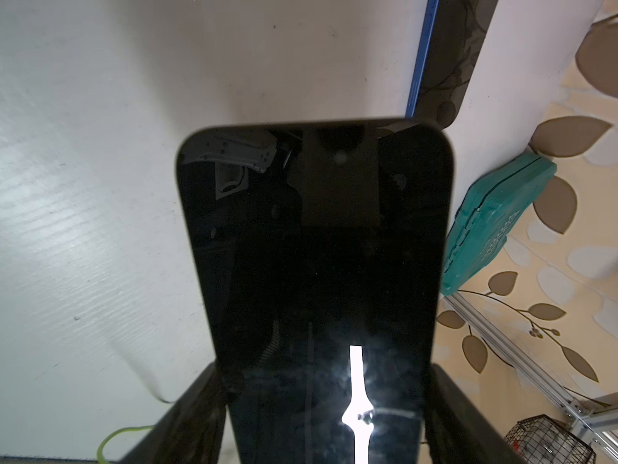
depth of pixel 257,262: 8 cm
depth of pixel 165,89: 12 cm
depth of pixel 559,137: 41 cm
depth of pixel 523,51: 26 cm
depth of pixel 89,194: 13 cm
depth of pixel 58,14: 9 cm
